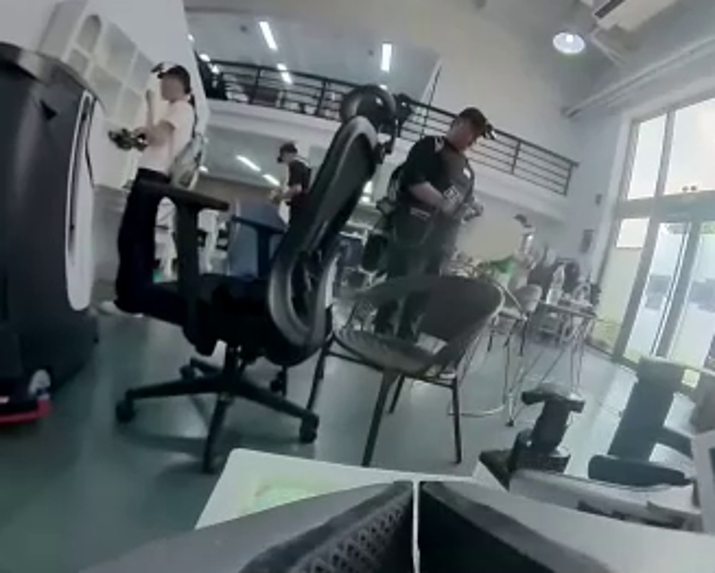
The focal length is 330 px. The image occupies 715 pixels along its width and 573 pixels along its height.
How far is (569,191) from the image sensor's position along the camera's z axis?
539.2 centimetres

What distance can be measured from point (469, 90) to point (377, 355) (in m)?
6.004

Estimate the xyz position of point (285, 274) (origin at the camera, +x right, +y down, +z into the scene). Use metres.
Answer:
(-0.183, -0.031, 0.842)

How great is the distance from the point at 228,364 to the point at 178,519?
1.686 ft

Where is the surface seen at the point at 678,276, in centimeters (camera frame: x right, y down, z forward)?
(414.7, -23.4, 312.0)

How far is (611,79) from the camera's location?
4.156m

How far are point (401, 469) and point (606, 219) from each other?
5.518 metres

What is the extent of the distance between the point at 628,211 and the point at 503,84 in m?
3.098

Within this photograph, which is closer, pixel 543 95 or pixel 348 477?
pixel 348 477

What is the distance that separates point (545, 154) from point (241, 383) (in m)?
6.406

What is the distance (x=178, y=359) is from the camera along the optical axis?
1.455 m

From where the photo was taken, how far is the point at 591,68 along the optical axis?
4640 mm

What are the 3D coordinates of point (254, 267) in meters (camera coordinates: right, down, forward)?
(-0.423, -0.079, 1.362)

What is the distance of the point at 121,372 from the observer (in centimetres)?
119.9

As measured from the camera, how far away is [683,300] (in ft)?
9.859

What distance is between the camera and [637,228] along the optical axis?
402.6 cm

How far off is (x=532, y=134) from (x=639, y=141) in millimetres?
1914

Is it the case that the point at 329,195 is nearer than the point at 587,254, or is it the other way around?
the point at 329,195

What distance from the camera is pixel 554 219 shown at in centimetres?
549.3

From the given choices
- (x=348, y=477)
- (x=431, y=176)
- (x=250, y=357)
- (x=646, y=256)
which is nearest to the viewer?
(x=348, y=477)

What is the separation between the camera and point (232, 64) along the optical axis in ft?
17.597

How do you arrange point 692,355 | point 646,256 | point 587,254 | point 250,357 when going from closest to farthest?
point 250,357 < point 692,355 < point 646,256 < point 587,254
